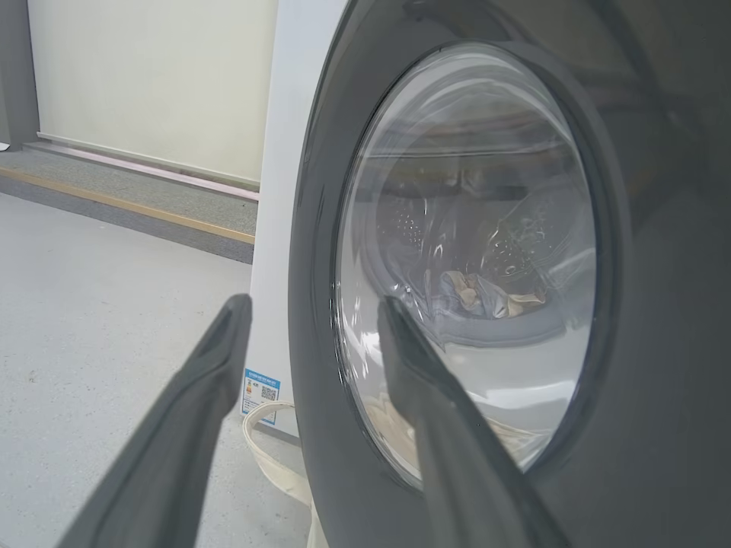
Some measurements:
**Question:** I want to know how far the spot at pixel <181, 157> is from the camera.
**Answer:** 5.0 feet

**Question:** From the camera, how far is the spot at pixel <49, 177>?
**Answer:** 4.5 feet

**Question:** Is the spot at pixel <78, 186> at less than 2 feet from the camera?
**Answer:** no

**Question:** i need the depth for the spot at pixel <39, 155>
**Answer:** 5.0 feet

